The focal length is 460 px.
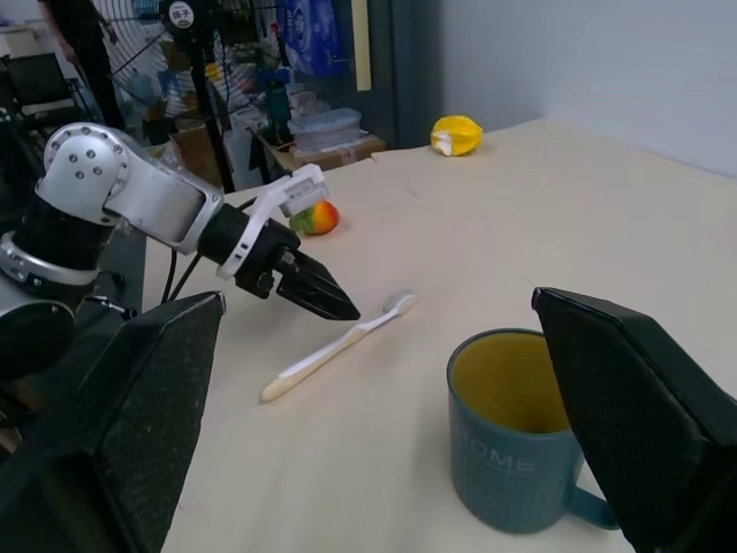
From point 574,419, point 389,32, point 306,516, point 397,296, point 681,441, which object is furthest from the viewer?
point 389,32

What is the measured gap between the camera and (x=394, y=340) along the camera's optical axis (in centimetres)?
39.5

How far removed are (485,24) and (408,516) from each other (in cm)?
93.7

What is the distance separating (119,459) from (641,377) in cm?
7.3

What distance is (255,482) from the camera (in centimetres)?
29.6

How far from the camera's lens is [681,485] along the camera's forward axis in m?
0.06

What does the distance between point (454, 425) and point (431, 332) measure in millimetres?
166

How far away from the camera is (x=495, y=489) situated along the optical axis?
0.23 metres

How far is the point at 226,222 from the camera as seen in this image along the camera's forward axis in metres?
0.34

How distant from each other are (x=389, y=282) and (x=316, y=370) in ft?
0.45

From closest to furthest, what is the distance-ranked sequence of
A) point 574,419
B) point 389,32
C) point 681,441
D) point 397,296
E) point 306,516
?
point 681,441 → point 574,419 → point 306,516 → point 397,296 → point 389,32

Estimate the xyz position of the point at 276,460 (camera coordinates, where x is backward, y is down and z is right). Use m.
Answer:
(-0.308, 0.127, -0.056)

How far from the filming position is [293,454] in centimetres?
31.1

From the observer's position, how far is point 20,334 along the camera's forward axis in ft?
1.01

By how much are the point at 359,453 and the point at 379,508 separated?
0.04 m

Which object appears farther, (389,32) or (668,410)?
(389,32)

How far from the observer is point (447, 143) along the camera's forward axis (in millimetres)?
758

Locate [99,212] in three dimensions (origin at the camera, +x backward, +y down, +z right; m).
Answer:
(-0.307, -0.042, -0.175)

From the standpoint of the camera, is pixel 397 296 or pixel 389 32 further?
pixel 389 32

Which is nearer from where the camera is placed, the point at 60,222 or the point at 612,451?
the point at 612,451

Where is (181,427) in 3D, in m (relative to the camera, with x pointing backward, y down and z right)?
(-0.076, 0.026, -0.030)

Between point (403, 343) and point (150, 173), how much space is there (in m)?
0.24

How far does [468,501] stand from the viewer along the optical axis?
0.25 metres
